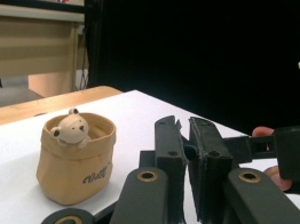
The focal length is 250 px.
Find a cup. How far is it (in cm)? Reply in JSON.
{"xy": [76, 167], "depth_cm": 24.7}
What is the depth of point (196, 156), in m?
0.09
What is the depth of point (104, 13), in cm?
136.9
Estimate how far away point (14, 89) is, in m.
2.16
